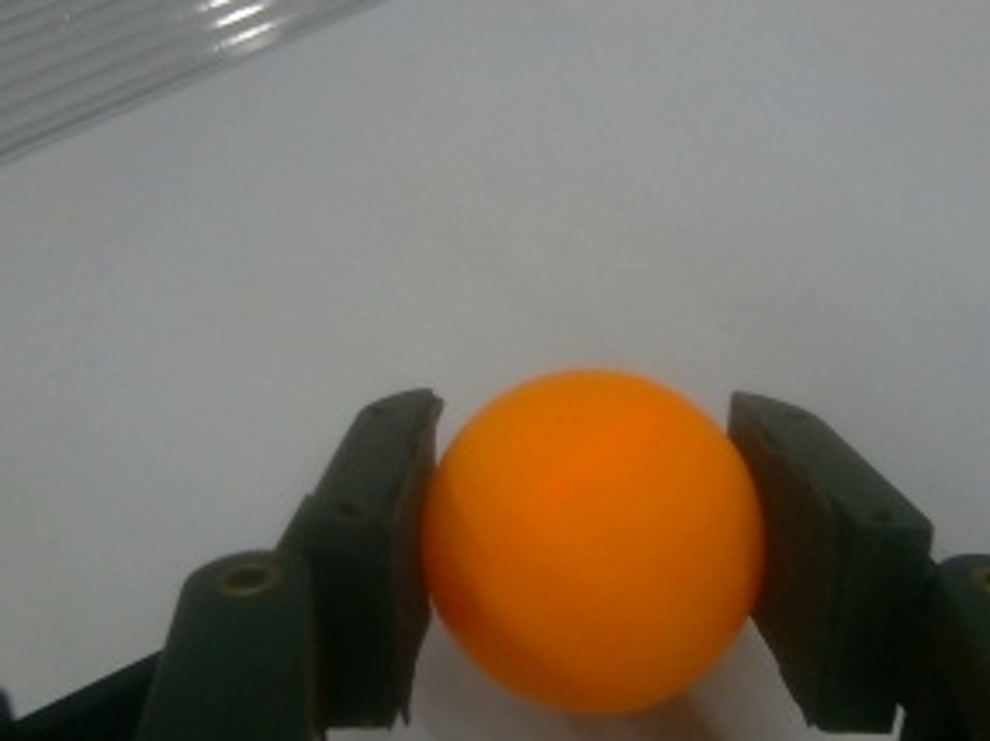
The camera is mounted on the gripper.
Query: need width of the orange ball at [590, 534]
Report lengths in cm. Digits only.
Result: 3.4
